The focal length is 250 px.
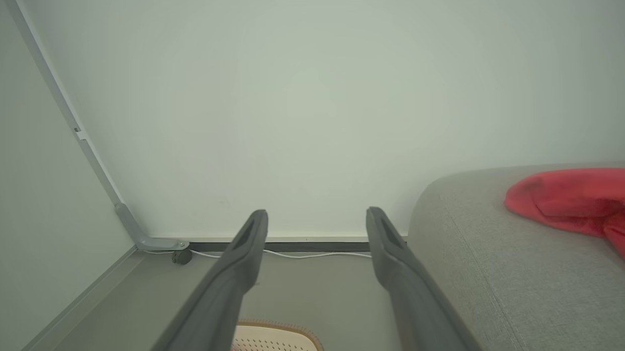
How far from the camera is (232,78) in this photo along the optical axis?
632 millimetres

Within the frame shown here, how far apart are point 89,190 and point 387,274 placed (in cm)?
99.6

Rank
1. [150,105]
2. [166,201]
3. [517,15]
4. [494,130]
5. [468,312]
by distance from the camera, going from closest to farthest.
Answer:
[468,312] → [517,15] → [494,130] → [150,105] → [166,201]

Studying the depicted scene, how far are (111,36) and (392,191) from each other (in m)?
0.840

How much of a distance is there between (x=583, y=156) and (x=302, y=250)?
81.6 cm

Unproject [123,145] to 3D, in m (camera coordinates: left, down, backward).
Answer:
(0.593, -0.095, -0.768)

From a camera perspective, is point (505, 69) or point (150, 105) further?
point (150, 105)

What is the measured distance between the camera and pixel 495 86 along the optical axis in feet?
1.798

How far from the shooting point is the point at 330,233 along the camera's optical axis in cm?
80.8

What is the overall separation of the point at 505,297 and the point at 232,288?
0.975ft

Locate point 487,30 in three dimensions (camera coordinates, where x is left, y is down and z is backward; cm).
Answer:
(-35.5, -29.6, -50.5)

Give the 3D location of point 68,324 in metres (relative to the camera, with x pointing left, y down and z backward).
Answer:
(0.715, 0.436, -0.655)

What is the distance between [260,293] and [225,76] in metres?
0.607

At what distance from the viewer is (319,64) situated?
588 mm

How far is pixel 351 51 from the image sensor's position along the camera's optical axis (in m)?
0.565

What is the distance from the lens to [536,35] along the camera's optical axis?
492 mm

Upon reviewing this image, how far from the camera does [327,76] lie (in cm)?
59.6

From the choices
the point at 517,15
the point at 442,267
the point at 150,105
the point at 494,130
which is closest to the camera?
the point at 442,267

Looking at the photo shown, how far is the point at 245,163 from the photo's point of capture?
73.7 cm

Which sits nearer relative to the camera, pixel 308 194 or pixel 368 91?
pixel 368 91

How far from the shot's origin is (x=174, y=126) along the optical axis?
2.351 feet

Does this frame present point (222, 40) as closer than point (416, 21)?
No

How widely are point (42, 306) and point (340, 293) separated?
2.646 feet
